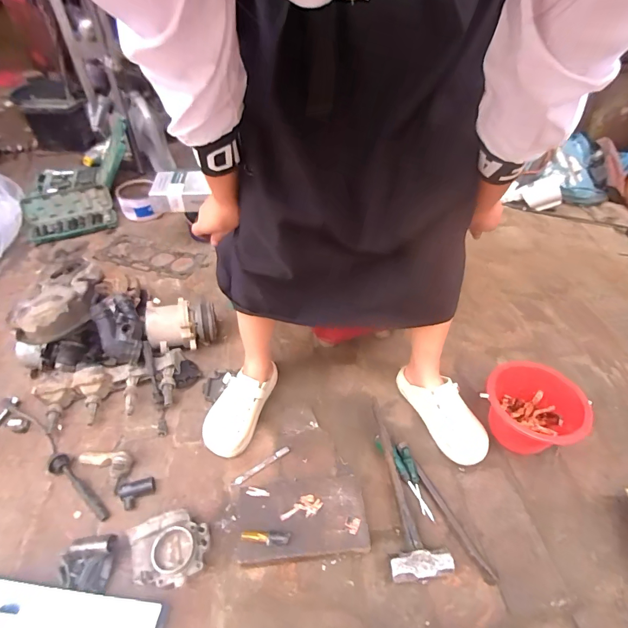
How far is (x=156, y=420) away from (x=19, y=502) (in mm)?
266

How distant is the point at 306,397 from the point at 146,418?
36.0cm

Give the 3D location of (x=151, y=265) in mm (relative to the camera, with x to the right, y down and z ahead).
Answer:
(-532, -160, 1213)

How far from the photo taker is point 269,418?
2.753 ft

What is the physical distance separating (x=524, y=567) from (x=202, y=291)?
992 millimetres

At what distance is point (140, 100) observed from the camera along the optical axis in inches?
56.58

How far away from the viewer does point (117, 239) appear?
128.8 centimetres

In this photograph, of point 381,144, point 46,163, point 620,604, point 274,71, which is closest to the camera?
point 274,71

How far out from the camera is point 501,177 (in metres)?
0.48

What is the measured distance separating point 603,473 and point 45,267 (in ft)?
5.17

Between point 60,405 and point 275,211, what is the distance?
667 mm

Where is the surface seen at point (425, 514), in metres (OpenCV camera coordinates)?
(0.212, 0.381, 0.702)

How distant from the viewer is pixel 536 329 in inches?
41.29

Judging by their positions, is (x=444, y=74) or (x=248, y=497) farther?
(x=248, y=497)

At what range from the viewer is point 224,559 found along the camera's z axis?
649mm

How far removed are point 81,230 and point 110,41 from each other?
785 mm

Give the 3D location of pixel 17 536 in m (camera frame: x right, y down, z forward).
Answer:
(-0.528, 0.396, 0.655)

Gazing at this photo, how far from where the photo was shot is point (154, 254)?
1247 millimetres

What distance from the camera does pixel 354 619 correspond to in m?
0.59

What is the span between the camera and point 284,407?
86.6 cm

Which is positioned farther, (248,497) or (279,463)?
(279,463)

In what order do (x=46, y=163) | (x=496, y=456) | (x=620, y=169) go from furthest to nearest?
(x=46, y=163) → (x=620, y=169) → (x=496, y=456)
